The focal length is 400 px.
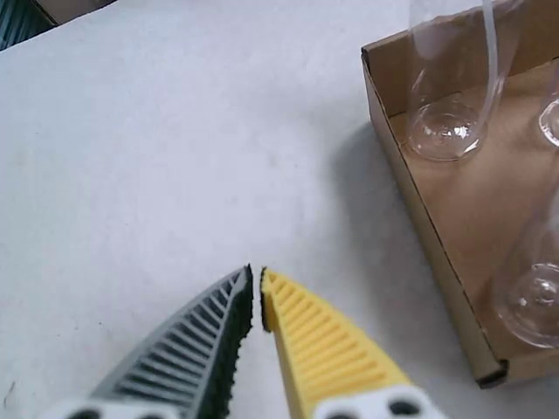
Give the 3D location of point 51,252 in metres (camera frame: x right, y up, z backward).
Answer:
(-0.136, -0.030, -0.245)

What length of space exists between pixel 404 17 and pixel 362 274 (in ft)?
0.56

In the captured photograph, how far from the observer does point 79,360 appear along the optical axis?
210 millimetres

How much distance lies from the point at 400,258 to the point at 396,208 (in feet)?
0.09

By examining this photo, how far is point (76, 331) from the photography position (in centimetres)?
21.9

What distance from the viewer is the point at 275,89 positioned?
261 mm

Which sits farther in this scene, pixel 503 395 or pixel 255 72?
pixel 255 72

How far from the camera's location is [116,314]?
0.713 ft

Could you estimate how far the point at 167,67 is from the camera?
0.29 metres

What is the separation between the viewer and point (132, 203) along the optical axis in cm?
24.7

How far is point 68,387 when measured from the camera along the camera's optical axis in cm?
20.5

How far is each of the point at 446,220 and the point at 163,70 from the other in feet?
0.71

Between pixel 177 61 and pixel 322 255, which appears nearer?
pixel 322 255

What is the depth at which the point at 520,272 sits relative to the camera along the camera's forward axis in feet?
0.58

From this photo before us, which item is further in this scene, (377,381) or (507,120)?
(507,120)

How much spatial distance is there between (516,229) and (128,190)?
21.6 centimetres

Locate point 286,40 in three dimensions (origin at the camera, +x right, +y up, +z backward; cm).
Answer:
(0.9, 11.3, -27.6)

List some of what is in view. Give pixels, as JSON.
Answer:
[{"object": "box wall", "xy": [419, 210]}]
